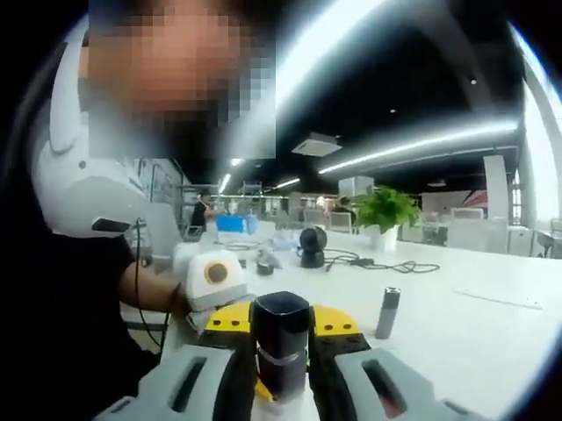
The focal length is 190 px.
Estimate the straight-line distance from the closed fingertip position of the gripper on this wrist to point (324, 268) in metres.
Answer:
0.502

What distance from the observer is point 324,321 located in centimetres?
8.1

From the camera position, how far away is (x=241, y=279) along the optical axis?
8.83 inches

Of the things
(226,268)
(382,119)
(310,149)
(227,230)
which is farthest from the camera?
(310,149)

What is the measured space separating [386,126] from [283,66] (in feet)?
7.712

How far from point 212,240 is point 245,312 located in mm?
1133

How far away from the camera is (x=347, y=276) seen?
0.515 meters

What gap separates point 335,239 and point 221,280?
43.06 inches

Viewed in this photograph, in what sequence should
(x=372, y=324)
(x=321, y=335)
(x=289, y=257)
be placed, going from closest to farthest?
(x=321, y=335), (x=372, y=324), (x=289, y=257)

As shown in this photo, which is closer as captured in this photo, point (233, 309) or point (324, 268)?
point (233, 309)

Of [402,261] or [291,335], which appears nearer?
[291,335]

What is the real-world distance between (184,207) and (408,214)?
16.362 feet

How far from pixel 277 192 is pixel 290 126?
98.24 inches

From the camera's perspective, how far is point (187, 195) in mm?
4514

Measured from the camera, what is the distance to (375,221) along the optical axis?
809 millimetres

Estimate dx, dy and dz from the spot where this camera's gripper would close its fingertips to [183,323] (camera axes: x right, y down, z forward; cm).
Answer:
(-18.7, 12.2, 10.7)

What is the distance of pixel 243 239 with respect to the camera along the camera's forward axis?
1176 mm

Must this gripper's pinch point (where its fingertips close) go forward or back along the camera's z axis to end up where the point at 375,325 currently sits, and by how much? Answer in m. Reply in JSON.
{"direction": "forward", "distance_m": 0.120}

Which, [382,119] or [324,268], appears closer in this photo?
[324,268]

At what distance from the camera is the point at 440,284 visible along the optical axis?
359 millimetres

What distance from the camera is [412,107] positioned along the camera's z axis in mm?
2215

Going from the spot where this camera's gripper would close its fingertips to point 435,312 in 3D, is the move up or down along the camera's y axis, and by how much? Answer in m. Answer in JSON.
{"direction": "down", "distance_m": 0.131}

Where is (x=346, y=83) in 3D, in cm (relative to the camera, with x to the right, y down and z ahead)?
(82.1, -192.7, 210.2)

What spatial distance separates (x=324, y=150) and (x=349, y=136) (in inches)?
29.23

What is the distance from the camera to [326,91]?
7.764ft

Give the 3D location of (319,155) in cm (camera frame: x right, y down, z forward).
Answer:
(76.2, -157.4, 459.5)

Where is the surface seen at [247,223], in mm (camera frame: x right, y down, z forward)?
(-350, 55, 1508)
